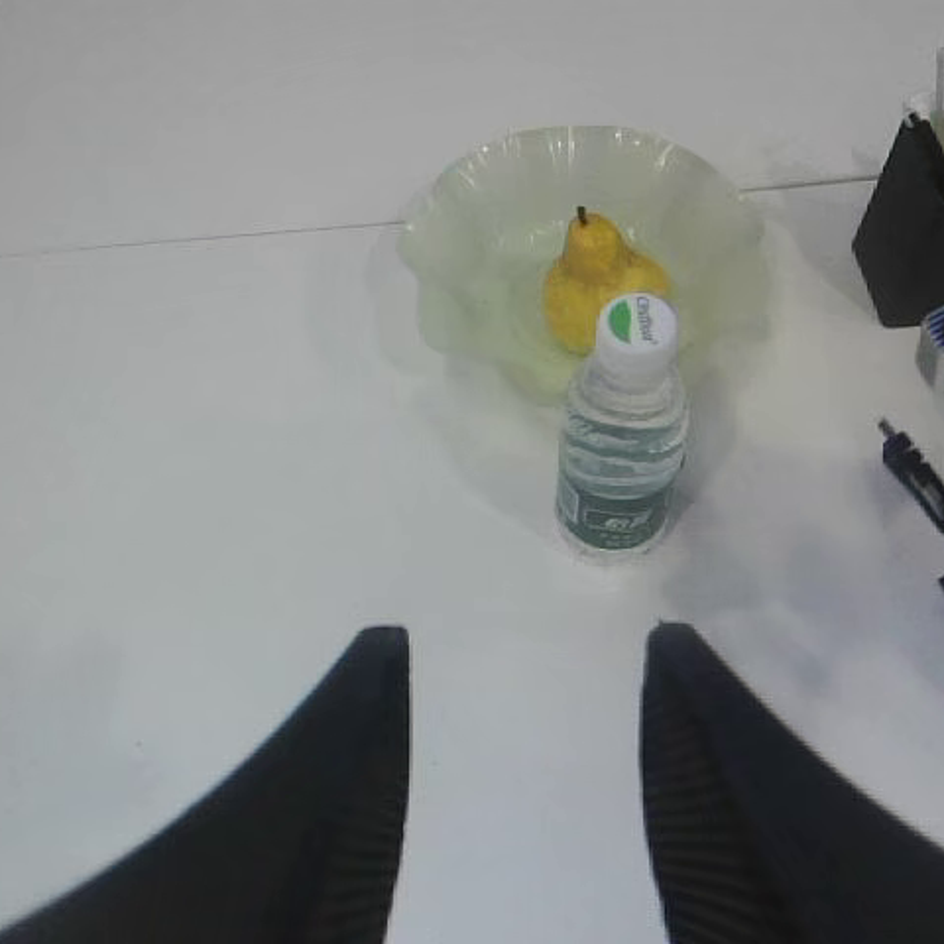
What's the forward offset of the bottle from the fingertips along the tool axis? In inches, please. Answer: roughly 11.3 inches
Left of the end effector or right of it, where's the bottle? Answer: right
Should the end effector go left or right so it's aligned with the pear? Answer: right
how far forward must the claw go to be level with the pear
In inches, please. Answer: roughly 17.0 inches
